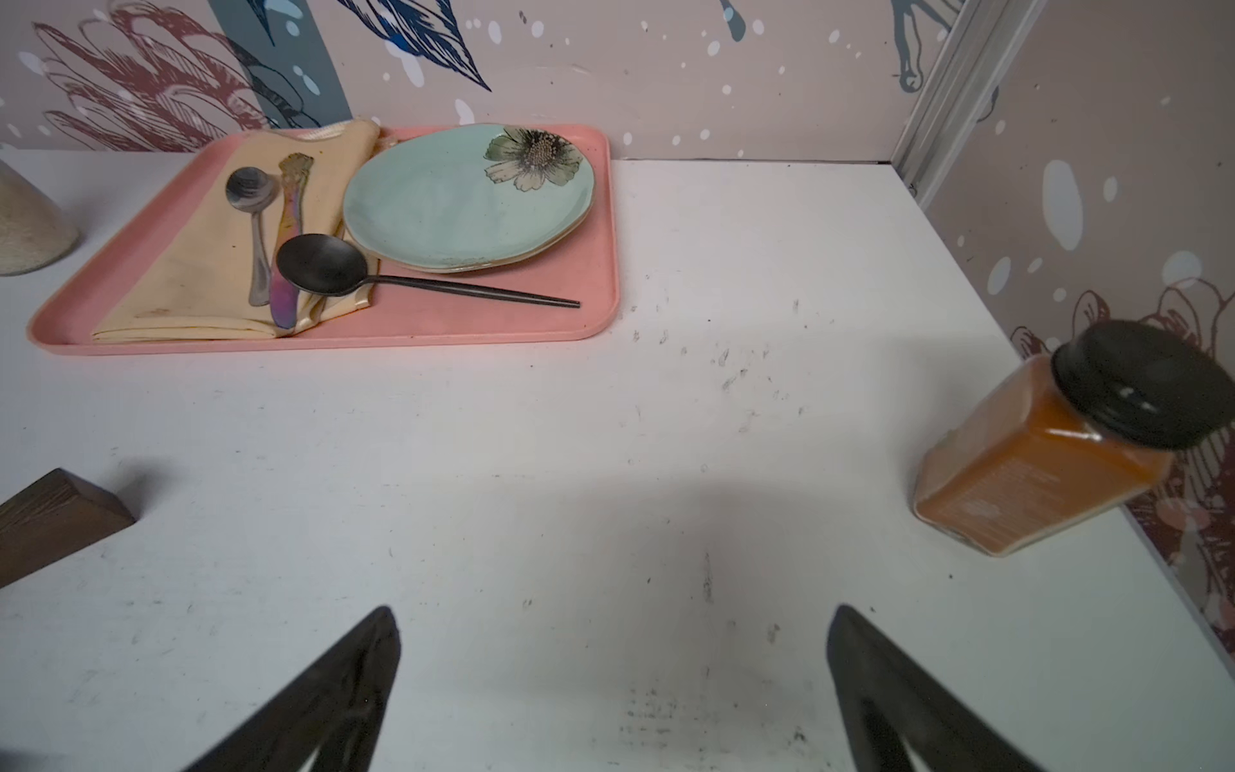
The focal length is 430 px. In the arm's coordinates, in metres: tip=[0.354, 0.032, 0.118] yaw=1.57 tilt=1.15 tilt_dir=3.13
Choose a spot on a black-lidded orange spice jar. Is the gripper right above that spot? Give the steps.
Black-lidded orange spice jar: at (1042, 442)
Where the gripper would land: (609, 690)
Gap right in the picture ≈ 0.157 m
Gap up in the picture ≈ 0.064 m
Picture right, in the arm's axes = (cos(yaw), sin(yaw)) = (cos(1.57), sin(1.57)) = (0.001, 1.000)
Picture up, in the arm's axes = (-sin(yaw), cos(yaw)) = (-1.000, 0.001)
Move = gap right × picture right + gap up × picture up = 0.157 × (0.001, 1.000) + 0.064 × (-1.000, 0.001) = (-0.064, 0.157) m
Goal = tip + move = (0.354, 0.032) + (-0.064, 0.157) = (0.290, 0.189) m
Distance to move = √((-0.064)² + 0.157²) = 0.170 m
Lined up (within 0.02 m)? 0.170 ≥ 0.02, so no
